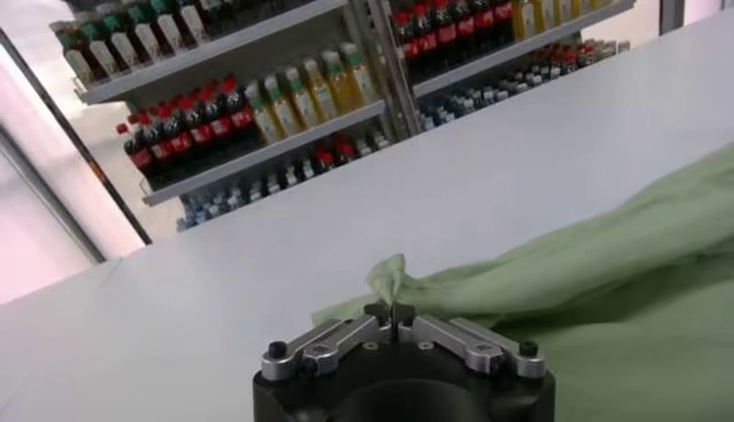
Input: how far away is the surface at [539, 116] from the camera in this shot
[centimetres]
Output: 55.5
Input: Which would the camera see as farther away: the surface at [655, 165] or the surface at [67, 333]?
Output: surface at [67, 333]
Input: Is the surface at [291, 329] located more distant from the camera compared to the surface at [600, 370]?
Output: yep
Input: In this picture, how far from the camera is the surface at [177, 211], in centimetres?
Output: 177.6
Input: please estimate depth for the surface at [260, 45]
[centimetres]
Output: 143.9
